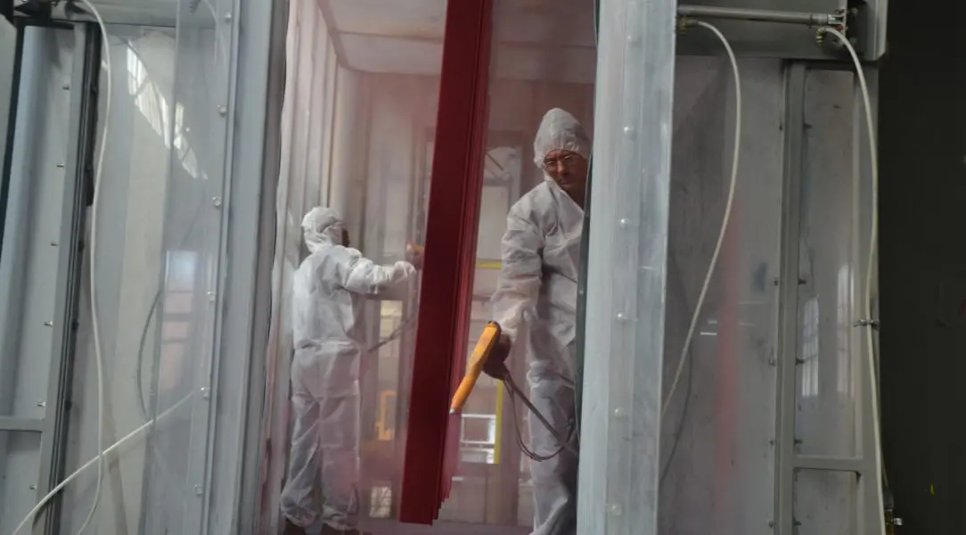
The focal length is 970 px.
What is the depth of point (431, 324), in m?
3.817
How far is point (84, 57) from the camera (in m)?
3.333
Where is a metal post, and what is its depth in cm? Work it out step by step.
Location: (789, 300)
Edges: (781, 531), (793, 64)
Size in the image = √((793 - 781)² + (531 - 64)²) = 467 px
True size ≈ 153.8 cm
Depth = focal length · true size / size in the image = 970 · 153.8 / 467 = 319.5 cm
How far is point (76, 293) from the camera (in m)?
3.310
